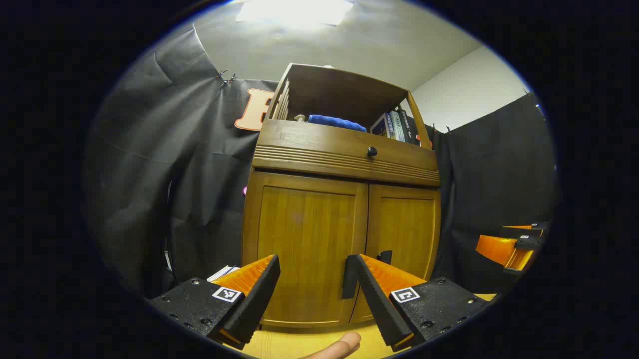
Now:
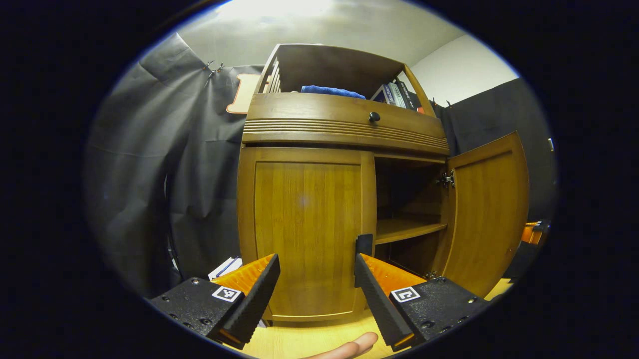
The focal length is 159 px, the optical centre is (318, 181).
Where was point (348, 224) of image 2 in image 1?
[340, 245]
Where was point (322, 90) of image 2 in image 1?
[327, 121]
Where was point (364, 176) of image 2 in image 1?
[357, 206]
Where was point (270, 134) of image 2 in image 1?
[278, 162]
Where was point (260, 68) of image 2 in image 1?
[271, 84]
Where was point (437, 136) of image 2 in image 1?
[430, 168]
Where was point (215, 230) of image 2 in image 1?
[212, 239]
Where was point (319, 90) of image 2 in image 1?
[325, 121]
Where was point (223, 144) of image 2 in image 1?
[229, 159]
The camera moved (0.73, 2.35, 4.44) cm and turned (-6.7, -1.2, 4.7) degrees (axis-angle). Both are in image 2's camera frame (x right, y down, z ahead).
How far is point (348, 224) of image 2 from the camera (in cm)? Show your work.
Same point in image 1: (340, 245)
Lens distortion: too large to triangulate
Depth ~ 27.9 cm
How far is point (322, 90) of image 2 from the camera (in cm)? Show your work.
Same point in image 1: (327, 121)
Lens distortion: too large to triangulate
Depth ~ 34.0 cm
